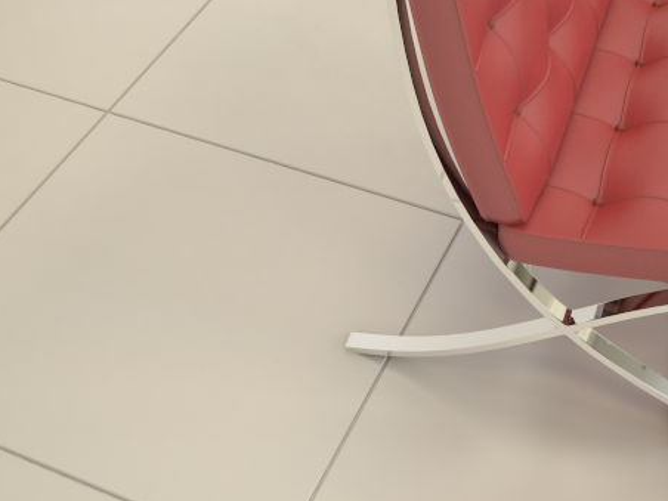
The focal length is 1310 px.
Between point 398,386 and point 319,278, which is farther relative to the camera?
point 319,278

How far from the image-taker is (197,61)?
2.50 meters

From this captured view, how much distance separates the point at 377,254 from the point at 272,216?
0.20 m

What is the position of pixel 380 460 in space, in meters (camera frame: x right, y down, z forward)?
(0.06, 0.29, 1.86)

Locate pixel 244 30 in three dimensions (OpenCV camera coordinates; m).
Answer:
(-0.18, -0.44, 2.57)

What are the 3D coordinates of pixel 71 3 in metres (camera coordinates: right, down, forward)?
(-0.54, -0.51, 2.64)

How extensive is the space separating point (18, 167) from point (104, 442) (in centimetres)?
63

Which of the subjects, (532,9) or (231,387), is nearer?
(532,9)

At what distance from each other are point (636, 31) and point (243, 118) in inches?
29.2

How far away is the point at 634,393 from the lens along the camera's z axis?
6.35 ft

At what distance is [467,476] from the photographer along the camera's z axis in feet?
6.03

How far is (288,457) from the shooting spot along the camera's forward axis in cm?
186

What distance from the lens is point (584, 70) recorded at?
1901 millimetres

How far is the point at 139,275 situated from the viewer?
6.93 ft

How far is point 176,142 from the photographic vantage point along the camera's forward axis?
234cm

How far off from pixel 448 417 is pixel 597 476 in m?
0.22

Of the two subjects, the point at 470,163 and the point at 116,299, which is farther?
the point at 116,299

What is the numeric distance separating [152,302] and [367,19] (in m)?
0.83

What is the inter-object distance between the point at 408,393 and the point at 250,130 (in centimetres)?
65

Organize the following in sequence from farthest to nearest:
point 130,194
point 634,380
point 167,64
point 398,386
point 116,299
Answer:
point 167,64, point 130,194, point 116,299, point 398,386, point 634,380

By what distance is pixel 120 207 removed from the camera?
87.5 inches

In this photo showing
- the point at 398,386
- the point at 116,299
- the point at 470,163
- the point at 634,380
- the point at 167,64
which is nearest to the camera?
the point at 470,163

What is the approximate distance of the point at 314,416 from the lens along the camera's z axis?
191cm
